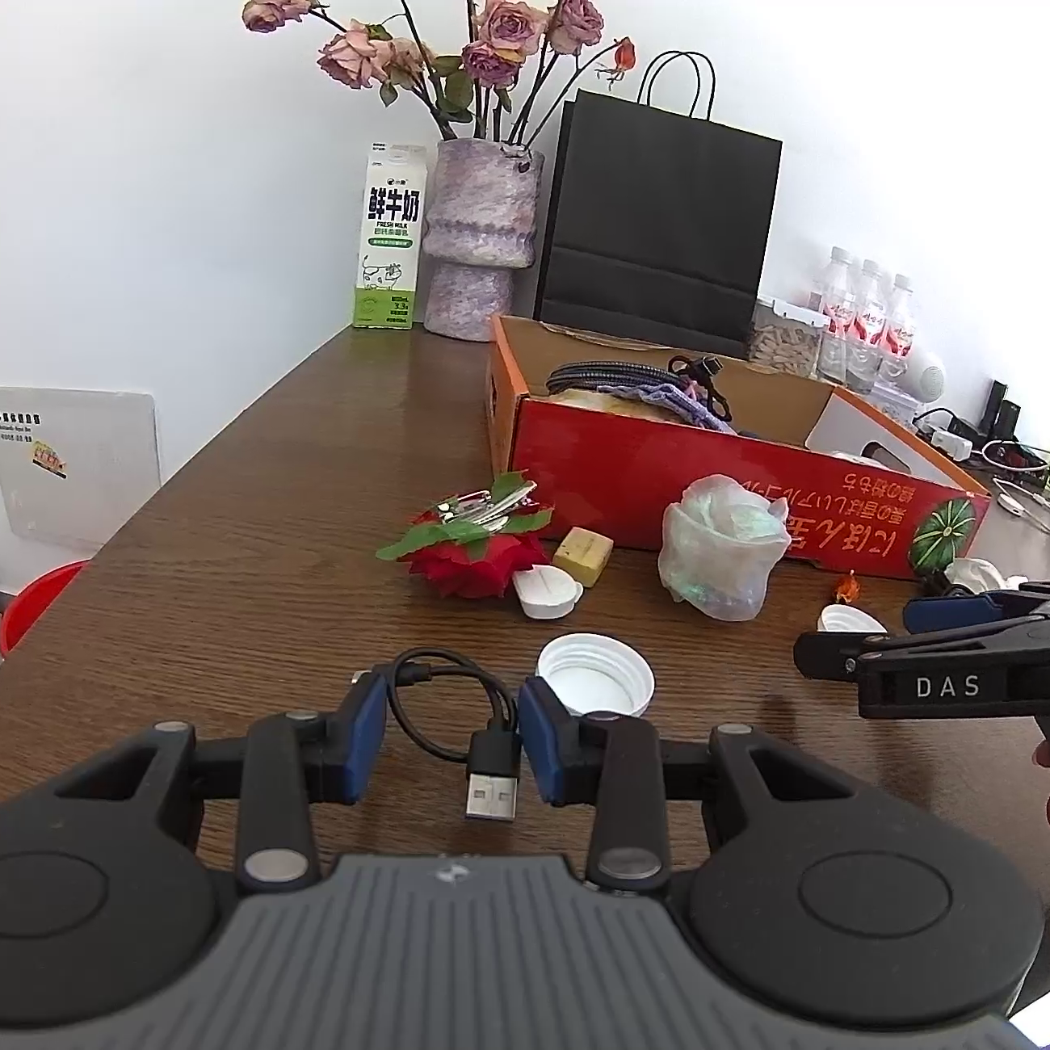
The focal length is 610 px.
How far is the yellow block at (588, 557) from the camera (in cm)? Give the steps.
Real size ≈ 2.3 cm
Opposite edges: (561, 542), (604, 566)
Size in the image = √((604 − 561)² + (566 − 542)²) = 49 px
Distance from the camera = focal length × real size ÷ size in the image = 610 × 2.3 ÷ 49 = 28.6 cm
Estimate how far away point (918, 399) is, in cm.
69.9
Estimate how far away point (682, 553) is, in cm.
24.5
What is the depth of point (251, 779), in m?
0.08
